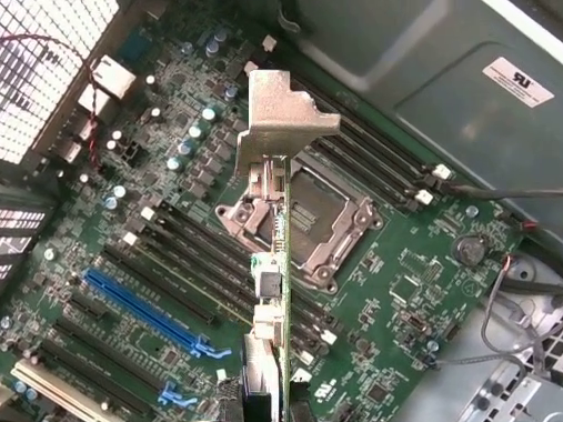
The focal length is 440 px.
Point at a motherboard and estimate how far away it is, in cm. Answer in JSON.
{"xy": [118, 331], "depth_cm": 31.1}
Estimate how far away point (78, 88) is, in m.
0.268
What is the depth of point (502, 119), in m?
0.229
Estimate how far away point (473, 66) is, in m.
0.207
